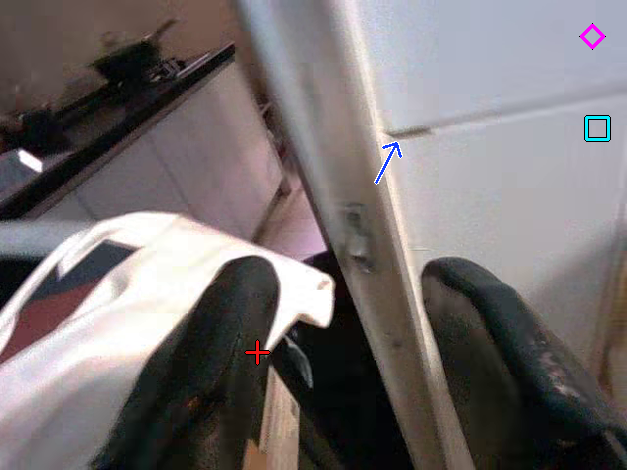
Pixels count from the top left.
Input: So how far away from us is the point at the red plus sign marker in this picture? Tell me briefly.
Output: Around 3.1 in.
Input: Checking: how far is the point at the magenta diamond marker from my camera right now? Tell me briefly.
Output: Looks like 6.3 in.
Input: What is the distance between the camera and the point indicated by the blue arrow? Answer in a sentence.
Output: I'd say 7.9 in.
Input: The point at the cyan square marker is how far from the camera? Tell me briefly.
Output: Around 7.2 in.
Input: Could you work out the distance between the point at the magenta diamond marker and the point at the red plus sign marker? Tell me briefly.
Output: Just about 7.1 in.
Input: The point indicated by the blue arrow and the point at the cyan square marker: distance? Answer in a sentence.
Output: They're about 3.6 in apart.
